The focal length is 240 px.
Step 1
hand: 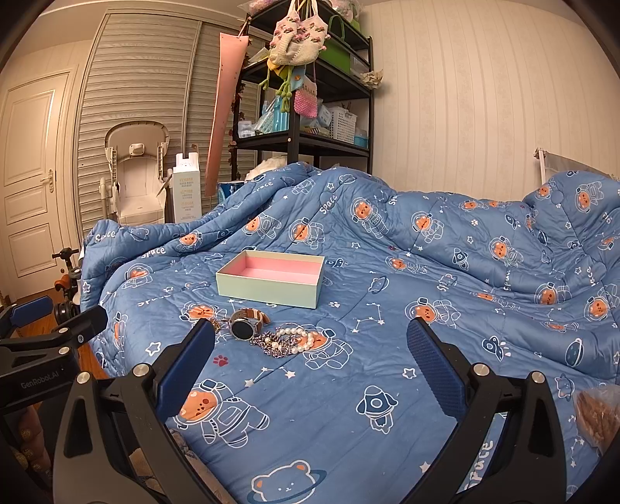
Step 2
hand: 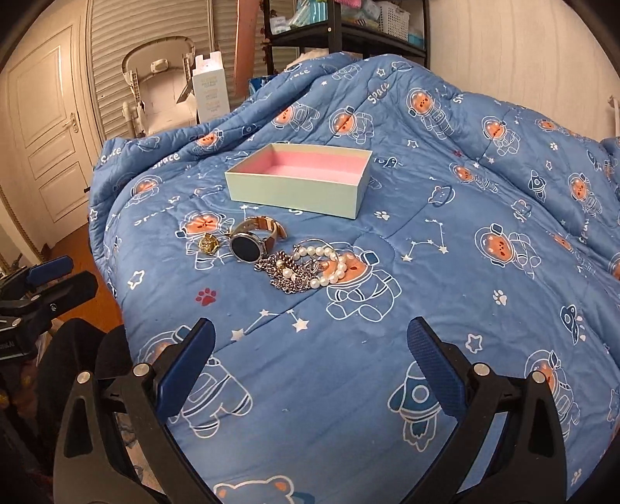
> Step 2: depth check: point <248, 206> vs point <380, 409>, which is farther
point <248, 206>
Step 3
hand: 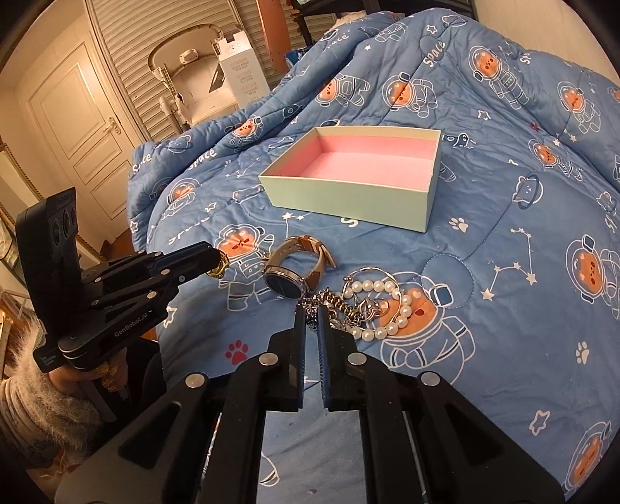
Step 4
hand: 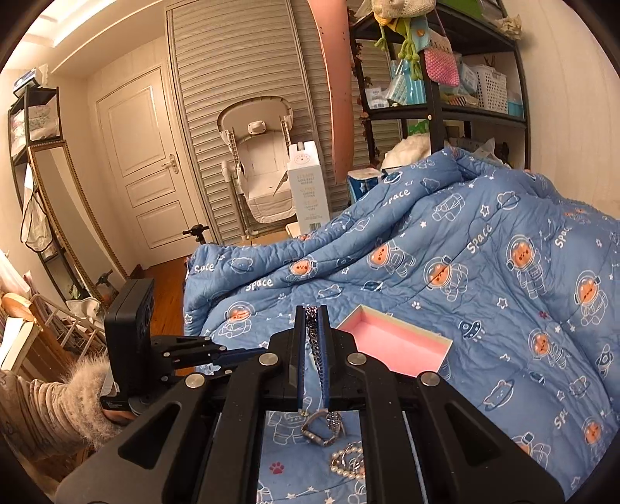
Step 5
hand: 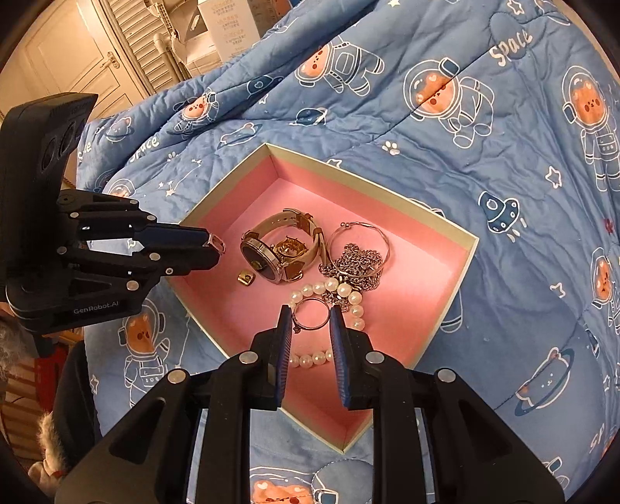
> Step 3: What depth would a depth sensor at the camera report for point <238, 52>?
about 522 millimetres
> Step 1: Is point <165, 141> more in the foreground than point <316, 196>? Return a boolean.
false
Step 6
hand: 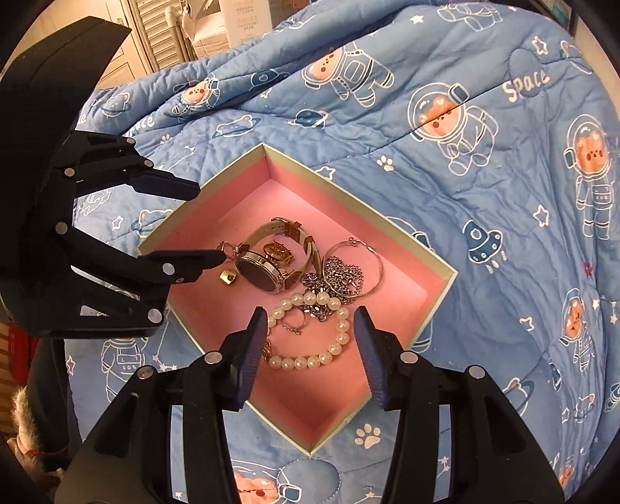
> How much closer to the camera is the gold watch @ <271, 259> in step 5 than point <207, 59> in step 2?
407 millimetres
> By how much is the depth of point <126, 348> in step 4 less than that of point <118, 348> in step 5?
56 millimetres
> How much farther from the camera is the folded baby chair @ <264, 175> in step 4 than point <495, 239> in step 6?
1337 millimetres
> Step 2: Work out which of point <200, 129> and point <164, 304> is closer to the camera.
point <164, 304>
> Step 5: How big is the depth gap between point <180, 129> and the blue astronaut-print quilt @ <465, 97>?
about 137 millimetres
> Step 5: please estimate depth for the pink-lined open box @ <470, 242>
about 130 millimetres
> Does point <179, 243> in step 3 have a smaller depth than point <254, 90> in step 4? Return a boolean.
true
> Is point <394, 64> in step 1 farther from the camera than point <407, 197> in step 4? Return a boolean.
true
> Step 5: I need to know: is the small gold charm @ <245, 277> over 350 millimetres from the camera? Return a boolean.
false
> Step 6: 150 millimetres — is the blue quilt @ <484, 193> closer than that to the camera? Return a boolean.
false
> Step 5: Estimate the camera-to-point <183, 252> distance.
about 140 millimetres
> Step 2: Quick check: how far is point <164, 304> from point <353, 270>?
about 197 millimetres
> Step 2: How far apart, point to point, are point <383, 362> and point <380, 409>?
about 39 millimetres
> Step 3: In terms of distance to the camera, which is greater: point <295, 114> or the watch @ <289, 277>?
point <295, 114>
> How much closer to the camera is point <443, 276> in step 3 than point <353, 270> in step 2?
60 millimetres
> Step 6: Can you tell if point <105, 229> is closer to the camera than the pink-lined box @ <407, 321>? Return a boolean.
false
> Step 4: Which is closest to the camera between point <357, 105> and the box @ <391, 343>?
the box @ <391, 343>
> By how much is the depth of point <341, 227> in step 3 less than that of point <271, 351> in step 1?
67 millimetres
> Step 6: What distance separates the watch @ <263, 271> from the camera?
about 172 millimetres
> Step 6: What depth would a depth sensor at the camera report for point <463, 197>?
about 214 millimetres
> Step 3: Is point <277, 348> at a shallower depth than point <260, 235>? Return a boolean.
true
